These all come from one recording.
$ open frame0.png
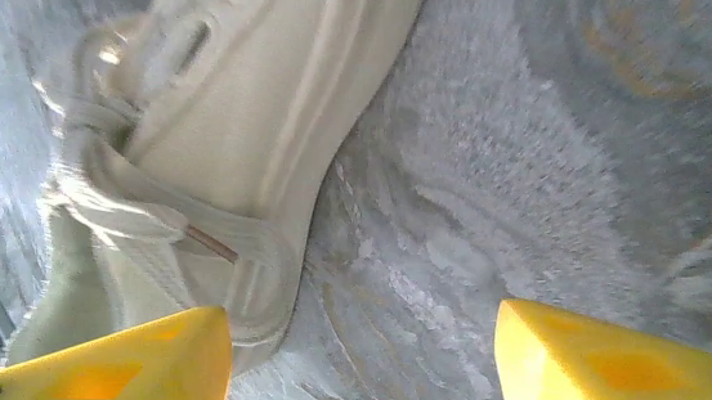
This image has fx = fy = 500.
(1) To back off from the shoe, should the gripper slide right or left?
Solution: right
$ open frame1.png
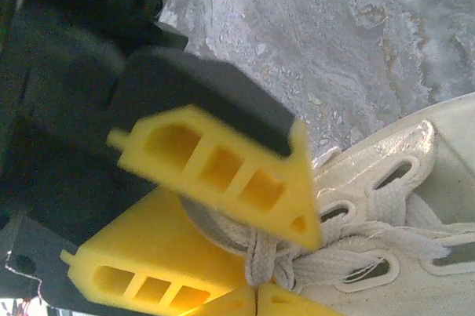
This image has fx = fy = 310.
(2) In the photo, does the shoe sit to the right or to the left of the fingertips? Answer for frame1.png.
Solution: right
